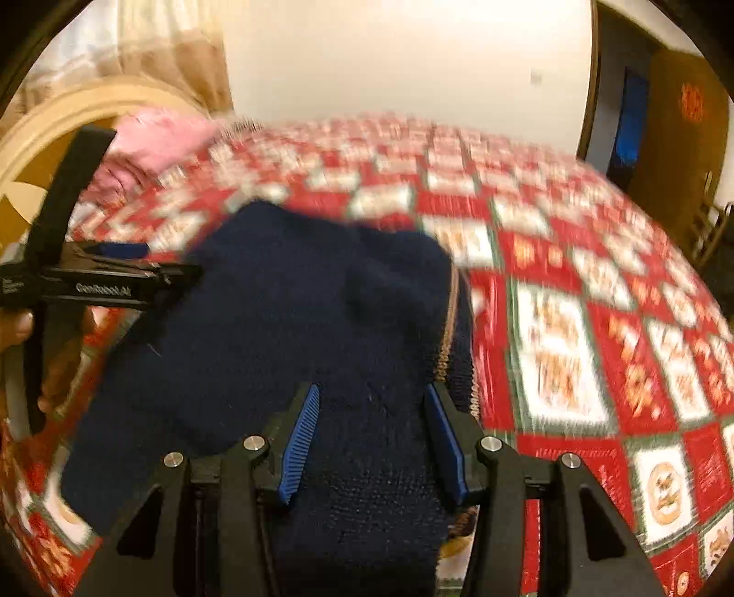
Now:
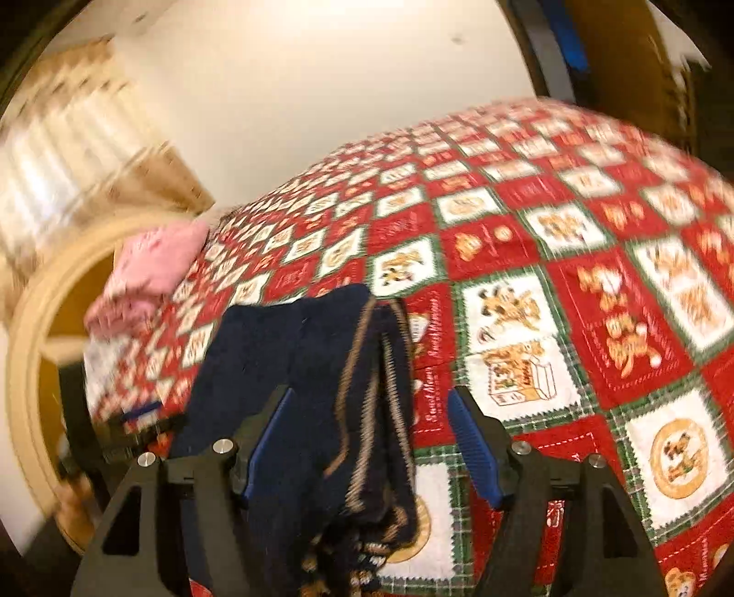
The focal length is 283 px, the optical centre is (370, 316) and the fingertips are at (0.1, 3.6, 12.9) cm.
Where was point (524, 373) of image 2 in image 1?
[567, 383]
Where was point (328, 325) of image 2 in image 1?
[398, 267]
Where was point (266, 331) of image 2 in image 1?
[305, 241]
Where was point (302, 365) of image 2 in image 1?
[363, 295]
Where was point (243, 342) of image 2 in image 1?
[267, 238]
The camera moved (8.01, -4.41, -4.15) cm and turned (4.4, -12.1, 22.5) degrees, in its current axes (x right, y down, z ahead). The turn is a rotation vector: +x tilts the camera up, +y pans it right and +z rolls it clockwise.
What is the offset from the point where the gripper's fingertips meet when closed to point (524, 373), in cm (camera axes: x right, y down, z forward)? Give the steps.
In image 1: (567, 383)
Lens distortion: too large to triangulate
Depth ≈ 17.2 cm
Right of the camera ≈ 10.6 cm
Down from the camera ≈ 4.0 cm
Offset = (right, down, depth) - fingertips = (10.6, 4.0, 17.2) - (0.1, 3.6, 12.9) = (10.5, 0.4, 4.3) cm
Between the fingers? no
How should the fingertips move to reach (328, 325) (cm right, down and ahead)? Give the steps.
In image 1: (398, 267)
Lens distortion: small
Without the rotation = (398, 267) rotated by (-4.4, 12.1, -22.5) degrees = (441, 268)
Shift in x = 441 - 328 = 113 px
Pixels from centre = 441 - 370 = 71 px
Depth = (focal length · move right - pixels from centre · move ahead) / shift = (283 · 8.01 - 71 · (-4.15)) / 113 = (2266.83 - (-294.65)) / 113 = 2561.48 / 113 = 22.7 cm
Right of the camera = (x - centre x) · depth / focal length = (328 - 370) · 22.7 / 283 = -3.4 cm
Down from the camera = (y - centre y) · depth / focal length = (325 - 316) · 22.7 / 283 = 0.7 cm
Offset = (right, down, depth) - fingertips = (-3.4, 0.7, 22.7) - (0.1, 3.6, 12.9) = (-3.5, -2.9, 9.8) cm
Between the fingers? no
